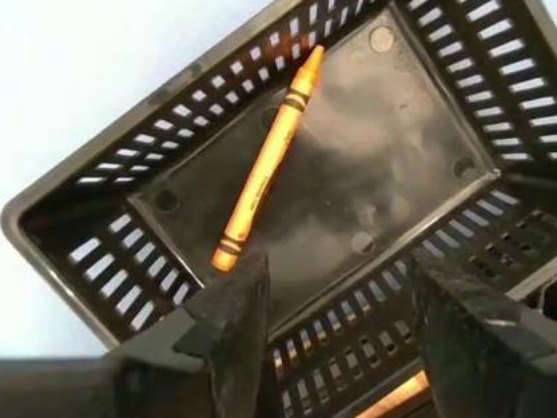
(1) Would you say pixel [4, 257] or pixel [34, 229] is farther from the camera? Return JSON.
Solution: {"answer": "pixel [4, 257]"}
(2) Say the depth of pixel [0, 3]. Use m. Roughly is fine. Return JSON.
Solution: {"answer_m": 0.15}
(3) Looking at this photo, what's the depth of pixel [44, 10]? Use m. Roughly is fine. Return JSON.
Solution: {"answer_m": 0.16}
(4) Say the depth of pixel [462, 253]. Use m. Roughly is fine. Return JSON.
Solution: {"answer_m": 0.16}
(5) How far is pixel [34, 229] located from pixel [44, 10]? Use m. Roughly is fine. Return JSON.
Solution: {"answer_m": 0.08}
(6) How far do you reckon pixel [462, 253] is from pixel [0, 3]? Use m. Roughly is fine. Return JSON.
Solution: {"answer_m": 0.19}
